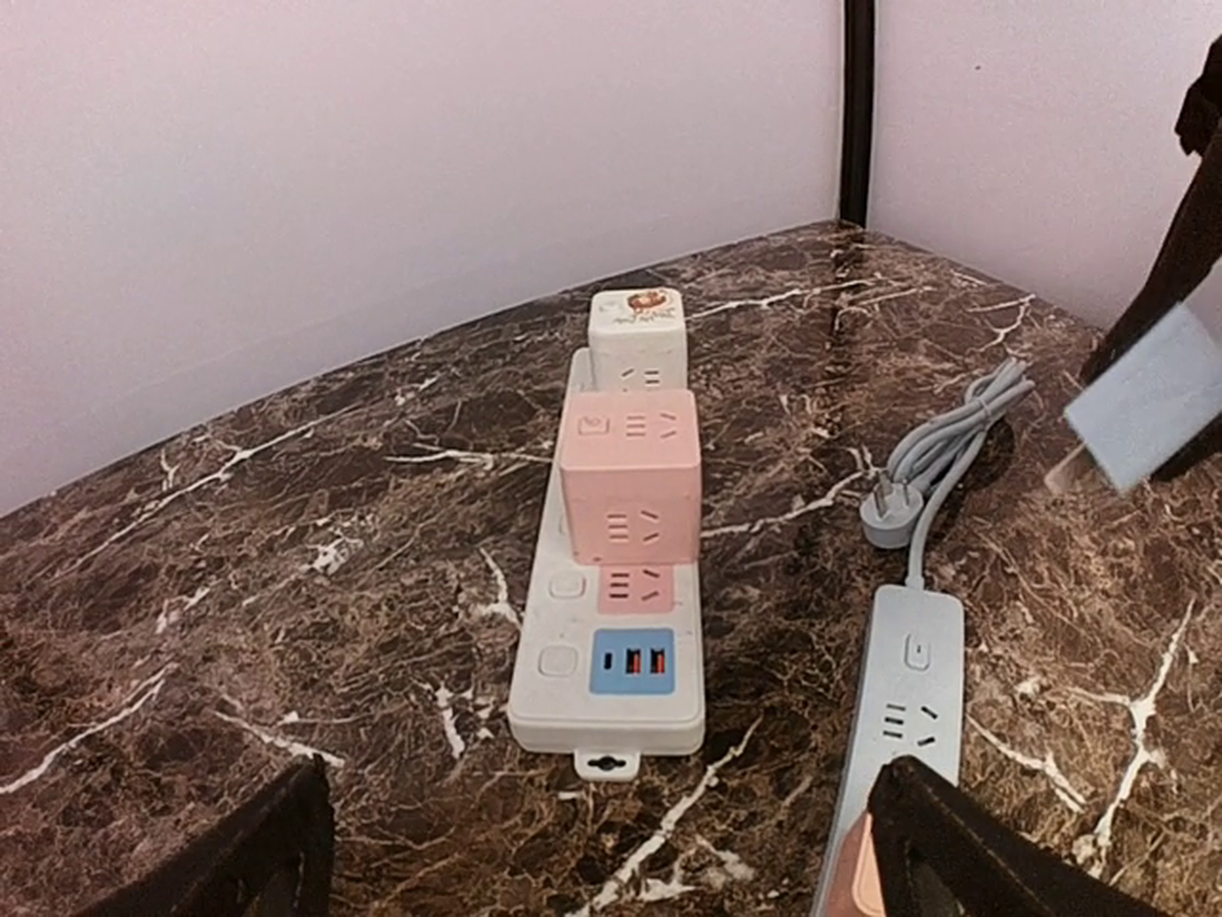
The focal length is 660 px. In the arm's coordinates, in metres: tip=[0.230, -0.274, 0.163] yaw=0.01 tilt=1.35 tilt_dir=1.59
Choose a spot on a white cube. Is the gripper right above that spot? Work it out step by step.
White cube: at (638, 329)
Spot straight below the gripper: below the picture
Gap right in the picture ≈ 0.018 m
Gap up in the picture ≈ 0.298 m
Picture right, in the arm's axes = (cos(yaw), sin(yaw)) = (cos(0.01), sin(0.01)) = (1.000, 0.010)
Picture up, in the arm's axes = (-sin(yaw), cos(yaw)) = (-0.010, 1.000)
Move = gap right * picture right + gap up * picture up = 0.018 * (1.000, 0.010) + 0.298 * (-0.010, 1.000) = (0.015, 0.298) m
New position = tip + move = (0.230, -0.274) + (0.015, 0.298) = (0.245, 0.024) m
Distance to move = sqrt(0.015^2 + 0.298^2) = 0.298 m
Lined up (within 0.02 m)? 0.298 >= 0.02, so no
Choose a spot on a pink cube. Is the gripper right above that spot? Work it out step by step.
Pink cube: at (631, 444)
Spot straight below the gripper: below the picture
Gap right in the picture ≈ 0.008 m
Gap up in the picture ≈ 0.187 m
Picture right, in the arm's axes = (cos(yaw), sin(yaw)) = (cos(0.01), sin(0.01)) = (1.000, 0.010)
Picture up, in the arm's axes = (-sin(yaw), cos(yaw)) = (-0.010, 1.000)
Move = gap right * picture right + gap up * picture up = 0.008 * (1.000, 0.010) + 0.187 * (-0.010, 1.000) = (0.006, 0.187) m
New position = tip + move = (0.230, -0.274) + (0.006, 0.187) = (0.236, -0.087) m
Distance to move = sqrt(0.006^2 + 0.187^2) = 0.187 m
Lined up (within 0.02 m)? 0.187 >= 0.02, so no
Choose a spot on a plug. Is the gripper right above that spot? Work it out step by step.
Plug: at (892, 507)
Spot straight below the gripper: below the picture
Gap right in the picture ≈ 0.148 m
Gap up in the picture ≈ 0.207 m
Picture right, in the arm's axes = (cos(yaw), sin(yaw)) = (cos(0.01), sin(0.01)) = (1.000, 0.010)
Picture up, in the arm's axes = (-sin(yaw), cos(yaw)) = (-0.010, 1.000)
Move = gap right * picture right + gap up * picture up = 0.148 * (1.000, 0.010) + 0.207 * (-0.010, 1.000) = (0.146, 0.208) m
New position = tip + move = (0.230, -0.274) + (0.146, 0.208) = (0.376, -0.066) m
Distance to move = sqrt(0.146^2 + 0.208^2) = 0.254 m
Lined up (within 0.02 m)? 0.254 >= 0.02, so no
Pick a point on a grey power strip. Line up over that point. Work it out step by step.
Grey power strip: at (909, 696)
Spot straight below the gripper: below the picture
Gap right in the picture ≈ 0.115 m
Gap up in the picture ≈ 0.088 m
Picture right, in the arm's axes = (cos(yaw), sin(yaw)) = (cos(0.01), sin(0.01)) = (1.000, 0.010)
Picture up, in the arm's axes = (-sin(yaw), cos(yaw)) = (-0.010, 1.000)
Move = gap right * picture right + gap up * picture up = 0.115 * (1.000, 0.010) + 0.088 * (-0.010, 1.000) = (0.114, 0.089) m
New position = tip + move = (0.230, -0.274) + (0.114, 0.089) = (0.344, -0.185) m
Distance to move = sqrt(0.114^2 + 0.089^2) = 0.145 m
Lined up before moving (within 0.02 m)? 0.145 >= 0.02, so no
